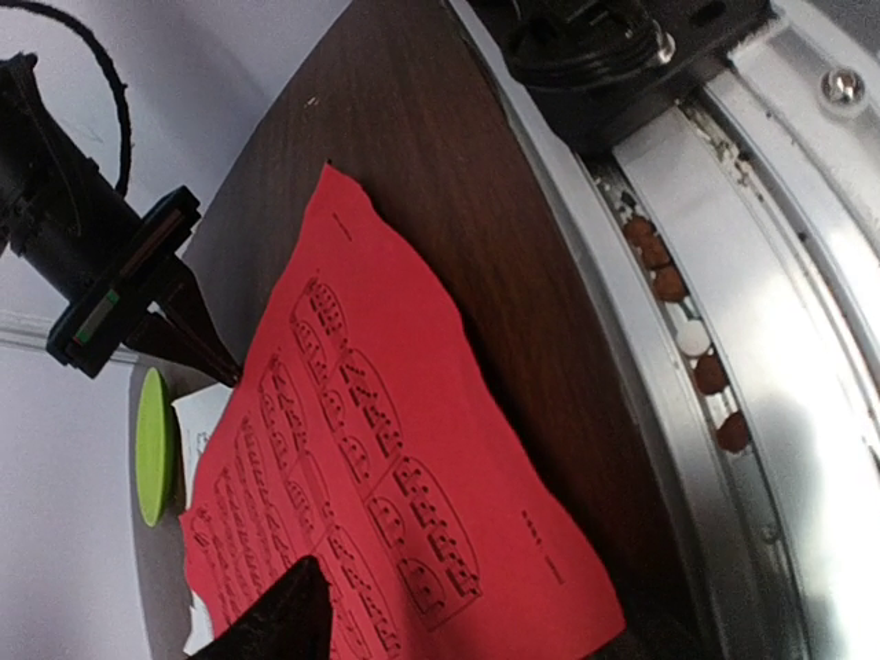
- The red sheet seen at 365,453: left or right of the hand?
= left
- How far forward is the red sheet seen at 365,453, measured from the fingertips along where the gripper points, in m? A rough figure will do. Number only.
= 0.06
